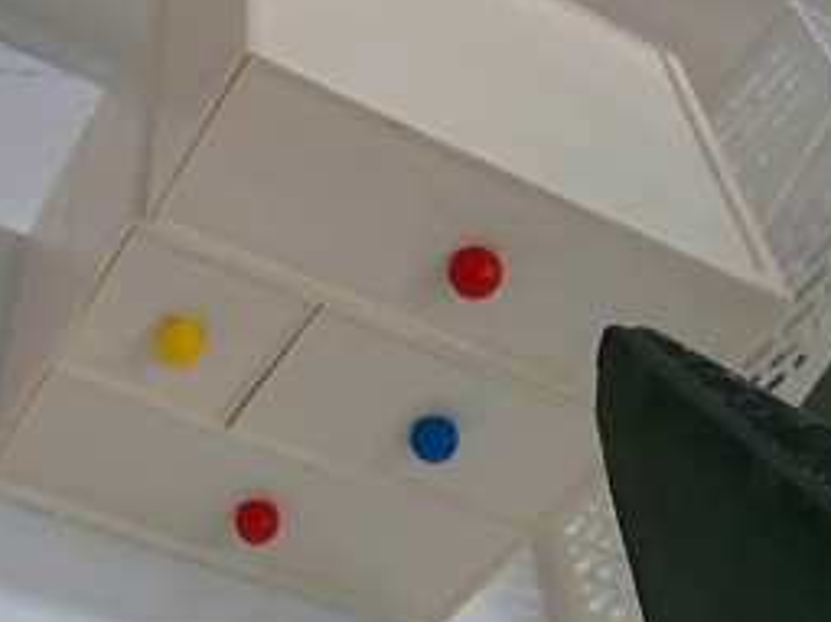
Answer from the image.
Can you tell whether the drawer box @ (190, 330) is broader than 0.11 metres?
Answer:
no
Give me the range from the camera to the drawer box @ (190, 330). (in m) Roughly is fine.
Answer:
Its depth is about 0.47 metres.
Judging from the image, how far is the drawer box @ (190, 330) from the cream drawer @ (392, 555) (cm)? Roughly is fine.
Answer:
~16 centimetres
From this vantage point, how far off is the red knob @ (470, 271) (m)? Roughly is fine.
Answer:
0.45 metres.
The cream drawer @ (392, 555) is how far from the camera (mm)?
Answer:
Approximately 559 millimetres.
